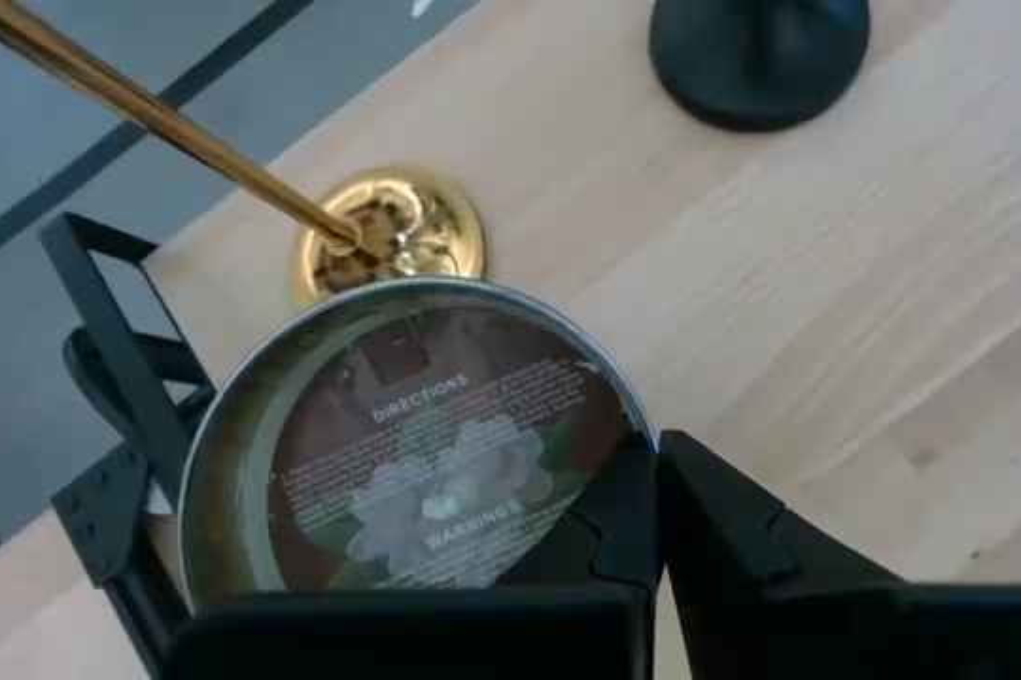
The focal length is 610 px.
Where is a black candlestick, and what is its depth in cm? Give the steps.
Location: (757, 57)
Edge pixels: (653, 66), (859, 66)
Size in pixels = 859 - 653 = 206 px
True size ~ 6.3 cm
Depth = focal length * true size / size in pixels = 610 * 6.3 / 206 = 18.7 cm
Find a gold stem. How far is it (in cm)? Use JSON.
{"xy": [155, 112], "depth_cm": 10.9}
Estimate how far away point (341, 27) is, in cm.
135.5
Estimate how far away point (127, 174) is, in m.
1.39
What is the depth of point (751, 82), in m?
0.18
